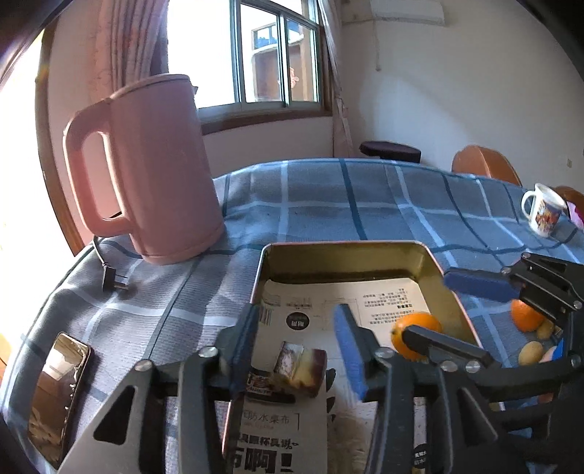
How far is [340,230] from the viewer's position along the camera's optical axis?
295 mm

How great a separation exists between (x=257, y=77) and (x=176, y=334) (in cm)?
170.5

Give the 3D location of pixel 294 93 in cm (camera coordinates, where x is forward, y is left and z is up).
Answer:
(165.7, 0.0, 141.7)

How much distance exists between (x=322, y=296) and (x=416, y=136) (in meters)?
2.557

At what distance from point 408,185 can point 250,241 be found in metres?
0.287

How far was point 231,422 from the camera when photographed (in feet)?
0.274

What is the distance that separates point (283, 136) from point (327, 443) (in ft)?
5.752

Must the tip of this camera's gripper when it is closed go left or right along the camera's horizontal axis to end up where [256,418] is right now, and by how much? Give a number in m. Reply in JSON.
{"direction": "left", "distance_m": 0.023}

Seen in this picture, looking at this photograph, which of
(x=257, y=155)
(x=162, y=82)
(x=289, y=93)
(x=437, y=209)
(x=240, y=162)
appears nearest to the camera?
(x=162, y=82)

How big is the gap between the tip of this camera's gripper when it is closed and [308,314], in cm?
5.9

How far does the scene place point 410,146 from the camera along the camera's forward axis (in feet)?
6.749

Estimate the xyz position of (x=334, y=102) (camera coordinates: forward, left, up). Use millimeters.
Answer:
(1985, -432, 1593)

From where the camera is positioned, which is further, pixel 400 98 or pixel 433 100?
pixel 400 98

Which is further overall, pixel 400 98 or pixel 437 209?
pixel 400 98

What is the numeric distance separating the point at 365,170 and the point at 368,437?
37.7 centimetres

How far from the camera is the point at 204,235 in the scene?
10.71 inches

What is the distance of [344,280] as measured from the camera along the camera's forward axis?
21.7cm

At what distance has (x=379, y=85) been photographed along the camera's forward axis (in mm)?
1834

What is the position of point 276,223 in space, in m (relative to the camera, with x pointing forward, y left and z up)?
(0.304, 0.023, 0.038)

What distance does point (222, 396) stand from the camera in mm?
66

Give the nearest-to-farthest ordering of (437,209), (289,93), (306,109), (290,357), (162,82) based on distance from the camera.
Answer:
(290,357), (162,82), (437,209), (289,93), (306,109)

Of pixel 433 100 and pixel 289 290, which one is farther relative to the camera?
pixel 433 100

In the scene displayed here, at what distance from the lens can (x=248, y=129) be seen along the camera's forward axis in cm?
122.7

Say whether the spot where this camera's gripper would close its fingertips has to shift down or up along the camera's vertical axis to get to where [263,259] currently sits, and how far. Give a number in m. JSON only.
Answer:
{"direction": "up", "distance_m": 0.028}

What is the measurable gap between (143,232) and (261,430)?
9.70 inches

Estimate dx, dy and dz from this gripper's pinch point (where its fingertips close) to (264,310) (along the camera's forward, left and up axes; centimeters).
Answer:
(5.2, 2.4, -1.4)

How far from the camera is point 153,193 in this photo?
21.3 centimetres
